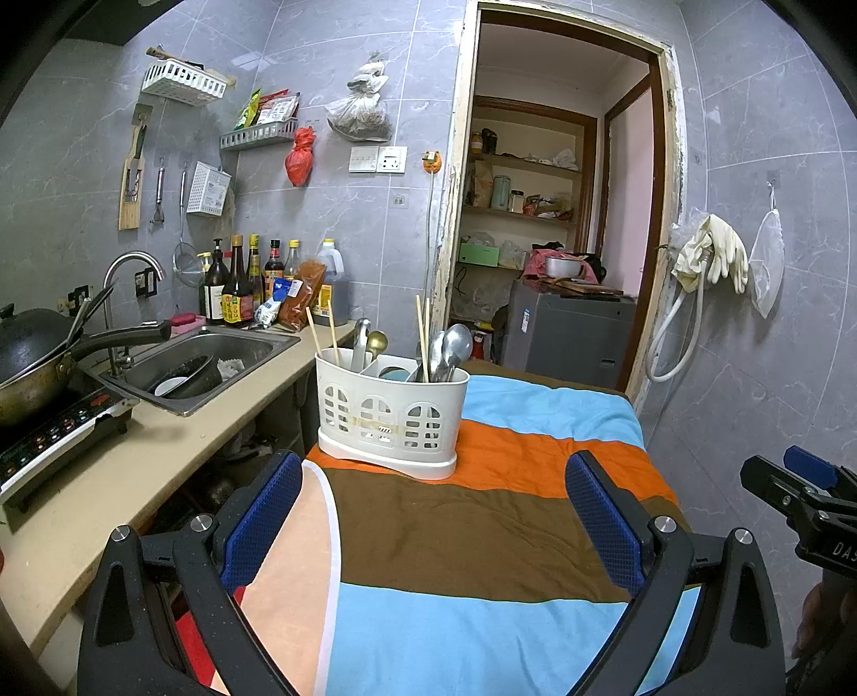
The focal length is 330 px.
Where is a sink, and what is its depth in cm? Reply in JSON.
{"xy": [209, 364], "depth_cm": 60.0}
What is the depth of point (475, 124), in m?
1.840
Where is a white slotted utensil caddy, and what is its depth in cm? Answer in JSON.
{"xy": [391, 415], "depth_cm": 36.1}
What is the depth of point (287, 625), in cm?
17.7
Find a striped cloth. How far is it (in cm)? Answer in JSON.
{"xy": [482, 535], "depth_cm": 30.0}
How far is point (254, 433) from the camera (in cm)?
92.3
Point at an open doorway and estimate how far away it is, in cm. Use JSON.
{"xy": [557, 214], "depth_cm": 196.2}
